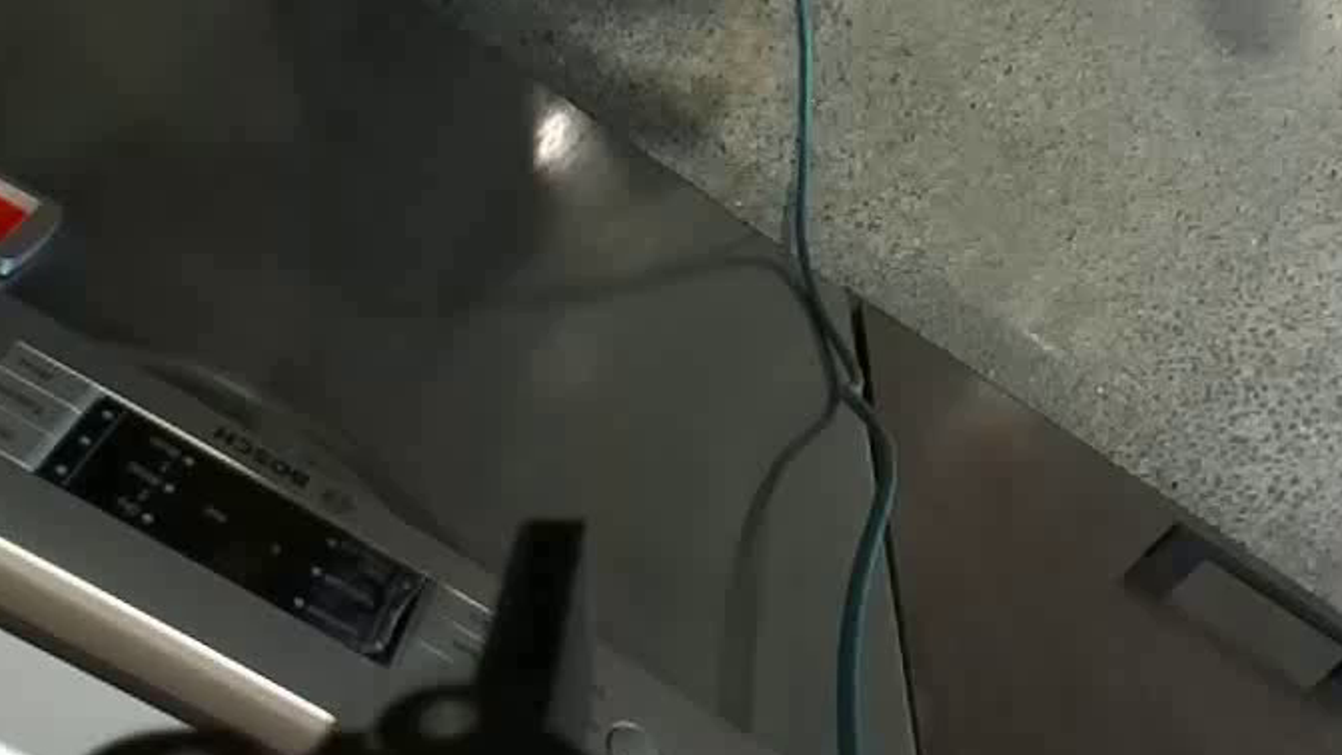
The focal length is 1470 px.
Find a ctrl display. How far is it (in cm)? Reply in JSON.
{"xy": [120, 462], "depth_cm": 45.6}
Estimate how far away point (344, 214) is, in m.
0.72
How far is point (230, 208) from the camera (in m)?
0.66
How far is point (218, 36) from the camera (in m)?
0.80
